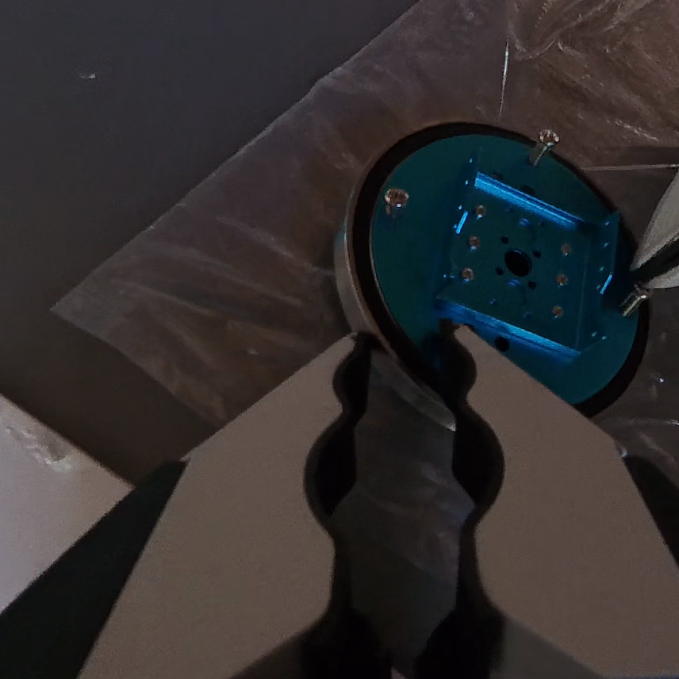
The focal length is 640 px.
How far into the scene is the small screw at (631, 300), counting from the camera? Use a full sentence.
From the viewpoint of this photo, the small screw at (631, 300) is 16.9 cm away.
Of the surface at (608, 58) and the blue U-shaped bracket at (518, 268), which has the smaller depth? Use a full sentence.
The surface at (608, 58) and the blue U-shaped bracket at (518, 268) differ in depth, and the closer of them is the blue U-shaped bracket at (518, 268).
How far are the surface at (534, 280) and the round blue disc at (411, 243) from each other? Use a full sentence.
The 3D distance between the surface at (534, 280) and the round blue disc at (411, 243) comes to 3.5 cm.
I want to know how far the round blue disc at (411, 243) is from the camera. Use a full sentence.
From the viewpoint of this photo, the round blue disc at (411, 243) is 16.4 cm away.
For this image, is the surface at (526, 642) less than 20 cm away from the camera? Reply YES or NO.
YES.
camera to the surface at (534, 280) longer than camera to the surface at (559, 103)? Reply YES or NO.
NO.
